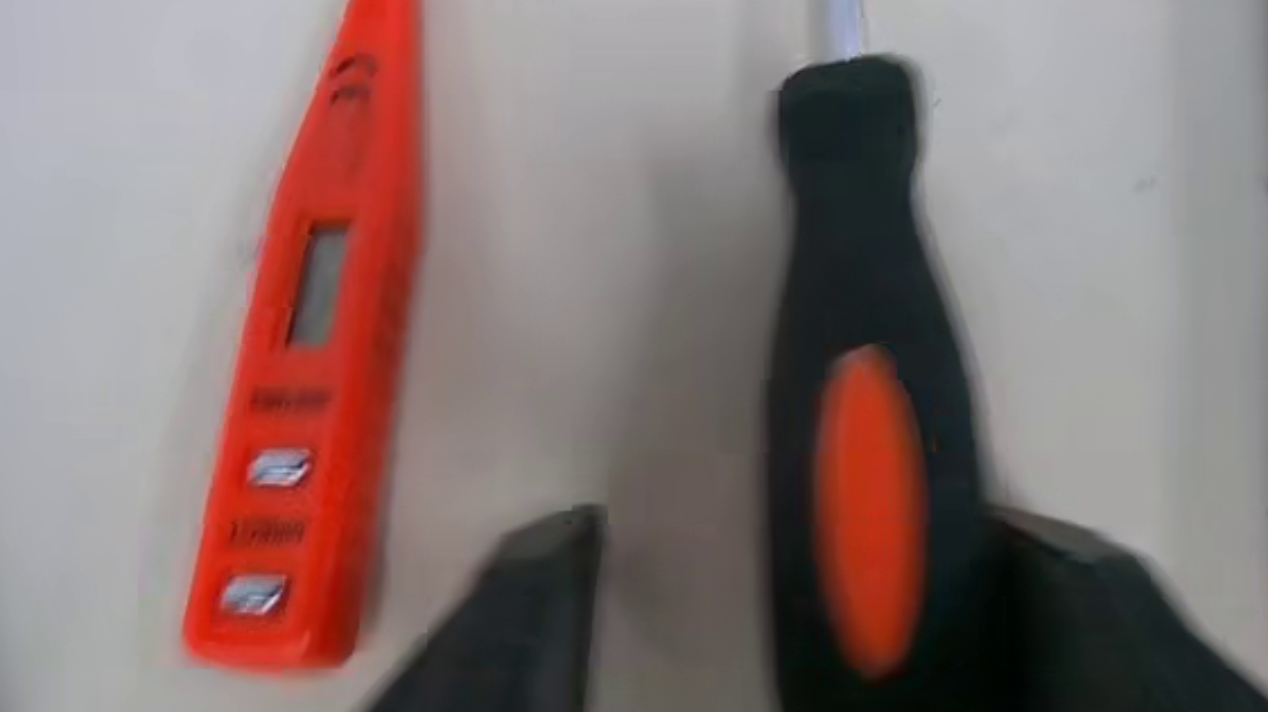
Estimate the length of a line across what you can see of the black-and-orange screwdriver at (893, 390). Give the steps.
Real span ~ 2.1 cm
Endpoints: (768, 395), (969, 388)
Span in pixels = sqrt((969 - 768)**2 + (395 - 388)**2) = 201 px
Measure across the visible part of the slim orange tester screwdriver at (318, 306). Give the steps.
Real span ~ 1.9 cm
Endpoints: (251, 293), (407, 324)
Span in pixels = sqrt((407 - 251)**2 + (324 - 293)**2) = 159 px
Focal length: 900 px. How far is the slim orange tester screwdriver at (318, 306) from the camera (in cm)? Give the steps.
Distance = focal length * real span / span in pixels = 900 * 1.9 / 159 = 10.8 cm
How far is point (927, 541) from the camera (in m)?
0.09
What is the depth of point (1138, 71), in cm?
11.5
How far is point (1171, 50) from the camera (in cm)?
11.5
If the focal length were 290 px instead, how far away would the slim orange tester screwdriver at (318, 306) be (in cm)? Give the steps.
Distance = focal length * real span / span in pixels = 290 * 1.9 / 159 = 3.5 cm
